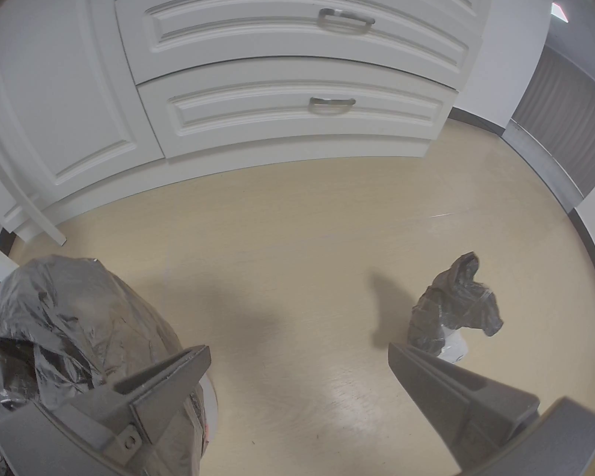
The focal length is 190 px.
Tell me the distance from the viewpoint to the spot at pixel (431,182). A rough figure will do. Reply in plain English.
Answer:
Close to 52 centimeters.
Please report the distance between the lens and the spot at pixel (240,88). A rough figure will do. Reply in plain English.
Answer:
Around 32 centimeters.
For the log: distance between the spot at pixel (305,144) and the spot at pixel (431,182)? A rough figure will do. Reply in plain English.
Answer:
About 40 centimeters apart.
What's the distance from my viewpoint to the spot at pixel (213,314)? A rough figure will do. Reply in plain English.
Answer:
It's roughly 28 centimeters from the lens.
how far is the spot at pixel (240,88) from the spot at pixel (213,314) in real life
A rough figure will do. Reply in plain English.
Answer:
Around 42 centimeters, point to point.
Which lies at the greater depth: the spot at pixel (305,144) or the spot at pixel (429,309)? Reply in plain English.
Answer:
The spot at pixel (305,144) lies farther out.
Which has the lower depth value, the spot at pixel (395,213) or the spot at pixel (356,292)? Reply in plain English.
Answer:
That's the spot at pixel (356,292).
